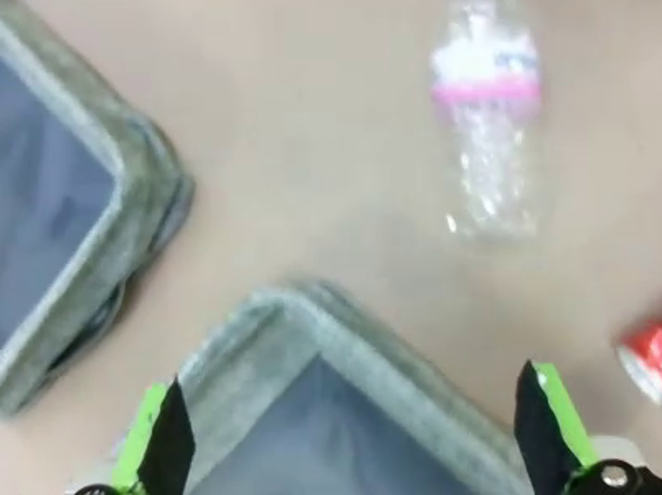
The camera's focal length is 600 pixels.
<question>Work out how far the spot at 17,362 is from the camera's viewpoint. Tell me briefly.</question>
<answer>The camera depth at the spot at 17,362 is 30.1 cm.</answer>
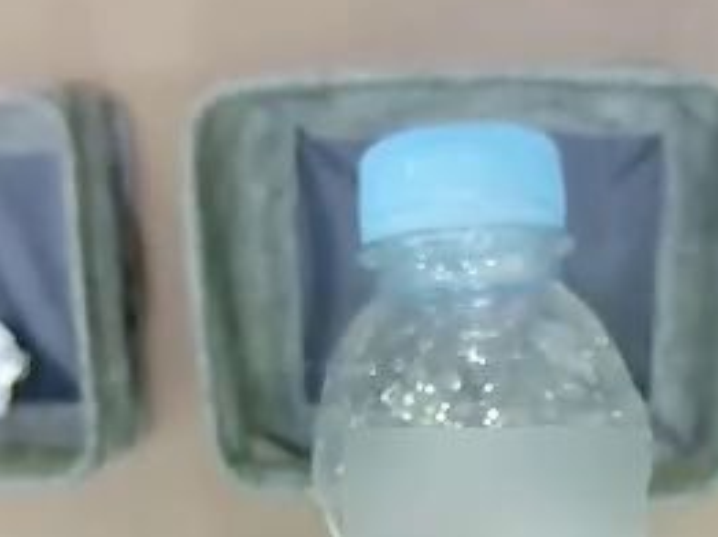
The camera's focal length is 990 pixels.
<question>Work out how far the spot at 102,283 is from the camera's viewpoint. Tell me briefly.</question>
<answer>The camera depth at the spot at 102,283 is 55.7 cm.</answer>
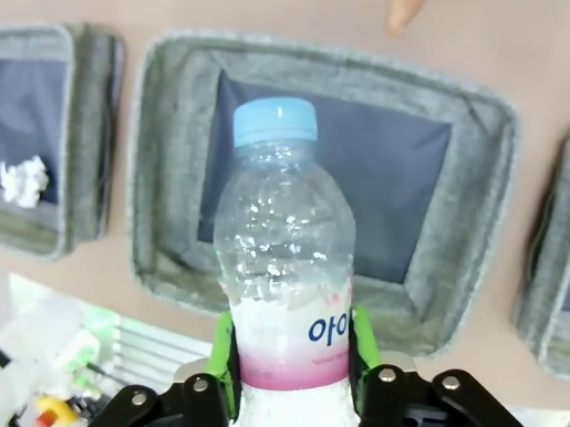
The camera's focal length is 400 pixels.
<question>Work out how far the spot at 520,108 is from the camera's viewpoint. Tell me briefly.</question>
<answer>The camera depth at the spot at 520,108 is 31.4 cm.</answer>
